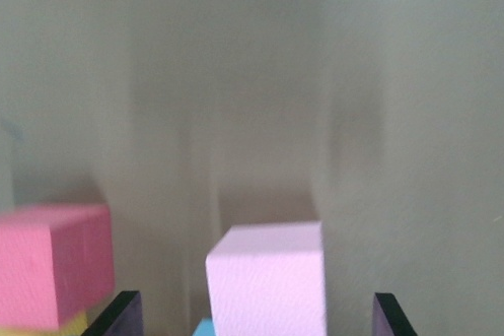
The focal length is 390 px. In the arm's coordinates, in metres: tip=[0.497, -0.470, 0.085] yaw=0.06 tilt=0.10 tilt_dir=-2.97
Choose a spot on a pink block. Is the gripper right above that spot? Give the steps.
Pink block: at (266, 293)
Where the gripper would land: (268, 282)
Gap right in the image ≈ -0.001 m
Gap up in the image ≈ -0.006 m
Image right, in the arm's axes = (cos(yaw), sin(yaw)) = (cos(0.06), sin(0.06)) = (0.998, 0.060)
Image up, in the arm's axes = (-sin(yaw), cos(yaw)) = (-0.060, 0.998)
Move = gap right · image right + gap up · image up = -0.001 · (0.998, 0.060) + (-0.006) · (-0.060, 0.998) = (-0.001, -0.006) m
Target = tip + move = (0.497, -0.470) + (-0.001, -0.006) = (0.496, -0.476) m
Length of the move = √((-0.001)² + (-0.006)²) = 0.006 m
Lined up (within 0.02 m)? 0.006 < 0.02, so yes
